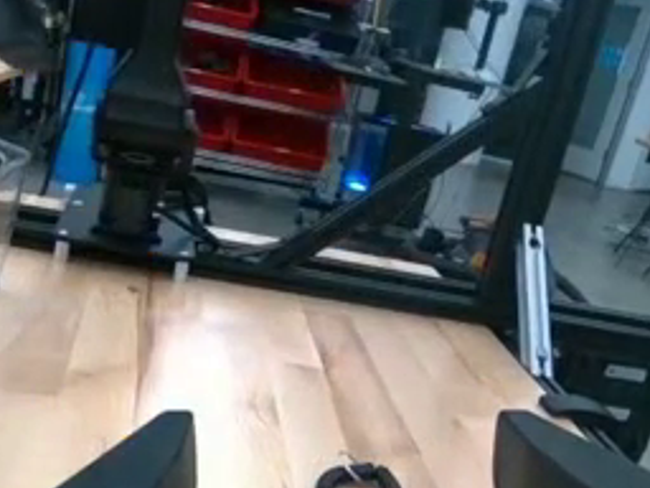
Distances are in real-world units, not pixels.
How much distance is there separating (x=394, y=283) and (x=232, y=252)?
0.17 m

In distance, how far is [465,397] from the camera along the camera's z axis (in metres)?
0.65

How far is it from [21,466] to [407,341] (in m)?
0.40

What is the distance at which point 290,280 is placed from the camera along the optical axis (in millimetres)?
789

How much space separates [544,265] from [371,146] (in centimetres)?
325.9

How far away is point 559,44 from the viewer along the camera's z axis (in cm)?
76.9

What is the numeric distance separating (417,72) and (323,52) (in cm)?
44.0

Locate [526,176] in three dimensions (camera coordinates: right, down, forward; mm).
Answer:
(190, -62, 800)

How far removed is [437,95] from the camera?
12.752 feet

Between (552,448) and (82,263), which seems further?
(82,263)

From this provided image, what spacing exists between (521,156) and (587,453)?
73.6 cm

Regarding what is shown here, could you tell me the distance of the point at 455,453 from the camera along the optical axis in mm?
547

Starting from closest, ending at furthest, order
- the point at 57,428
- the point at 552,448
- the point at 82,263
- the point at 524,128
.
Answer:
the point at 552,448 → the point at 57,428 → the point at 82,263 → the point at 524,128

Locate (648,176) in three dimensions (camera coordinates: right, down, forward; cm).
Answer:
(161.3, -32.7, 424.6)

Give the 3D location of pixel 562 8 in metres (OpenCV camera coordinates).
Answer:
(0.212, -0.209, 0.770)

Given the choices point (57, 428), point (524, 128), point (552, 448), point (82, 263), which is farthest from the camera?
point (524, 128)

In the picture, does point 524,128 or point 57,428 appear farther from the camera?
point 524,128

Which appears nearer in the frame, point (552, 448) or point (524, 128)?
point (552, 448)

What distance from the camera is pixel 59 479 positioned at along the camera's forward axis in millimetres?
407

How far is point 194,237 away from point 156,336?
200 millimetres

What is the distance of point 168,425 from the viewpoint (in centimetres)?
9.8

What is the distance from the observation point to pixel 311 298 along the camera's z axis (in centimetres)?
78.2

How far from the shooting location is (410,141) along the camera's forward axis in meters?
3.94
